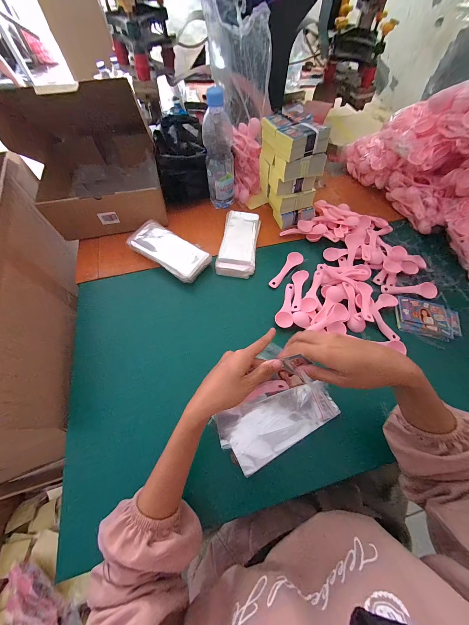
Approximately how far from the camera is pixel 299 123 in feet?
1.508

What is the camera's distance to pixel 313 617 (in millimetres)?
200

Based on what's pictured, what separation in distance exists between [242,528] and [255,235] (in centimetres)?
58.0

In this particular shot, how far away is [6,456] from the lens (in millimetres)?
590

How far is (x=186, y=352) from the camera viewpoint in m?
0.469

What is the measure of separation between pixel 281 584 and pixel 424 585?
0.127 meters

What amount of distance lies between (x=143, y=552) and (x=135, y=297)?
40.8 centimetres

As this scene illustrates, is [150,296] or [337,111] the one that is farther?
[337,111]

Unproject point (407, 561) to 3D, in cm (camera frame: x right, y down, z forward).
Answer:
(16.7, 24.1, 21.5)

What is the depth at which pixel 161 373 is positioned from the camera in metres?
0.453

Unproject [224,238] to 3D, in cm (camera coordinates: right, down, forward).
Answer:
(-2.4, -18.2, 54.5)

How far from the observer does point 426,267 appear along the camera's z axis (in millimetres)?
508

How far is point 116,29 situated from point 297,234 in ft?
2.291

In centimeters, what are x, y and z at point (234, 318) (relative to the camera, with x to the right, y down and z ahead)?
(0.0, 1.3, 48.3)

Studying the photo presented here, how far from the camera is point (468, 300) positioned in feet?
1.591

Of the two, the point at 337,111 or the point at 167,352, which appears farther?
the point at 337,111

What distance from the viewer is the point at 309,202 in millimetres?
556

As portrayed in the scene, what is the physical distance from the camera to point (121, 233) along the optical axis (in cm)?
55.5

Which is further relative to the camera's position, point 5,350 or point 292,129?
point 292,129

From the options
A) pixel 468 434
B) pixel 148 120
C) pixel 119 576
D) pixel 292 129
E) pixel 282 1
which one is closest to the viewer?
pixel 119 576

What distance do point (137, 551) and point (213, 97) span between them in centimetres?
67.4

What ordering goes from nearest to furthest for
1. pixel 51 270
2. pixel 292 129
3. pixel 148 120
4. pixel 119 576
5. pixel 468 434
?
pixel 119 576, pixel 468 434, pixel 292 129, pixel 51 270, pixel 148 120

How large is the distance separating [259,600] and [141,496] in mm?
155
